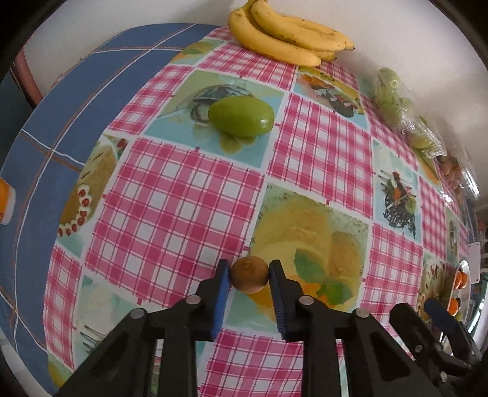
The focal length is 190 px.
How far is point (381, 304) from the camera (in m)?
0.143
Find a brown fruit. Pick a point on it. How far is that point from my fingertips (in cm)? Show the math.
Where the fingertips would meet: pixel (246, 263), depth ≈ 13.1 cm
Brown fruit: pixel (249, 275), depth ≈ 11.0 cm
Ahead = object depth - fingertip depth = 11.0 - 13.1 = -2.1 cm
Right of the fingertips ≈ 0.2 cm
Down from the fingertips ≈ 0.2 cm
Straight-line distance = √(ahead² + right² + down²) = √((-2.1)² + 0.2² + 0.2²) = 2.1 cm
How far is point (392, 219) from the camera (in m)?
0.172
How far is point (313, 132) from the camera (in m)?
0.178
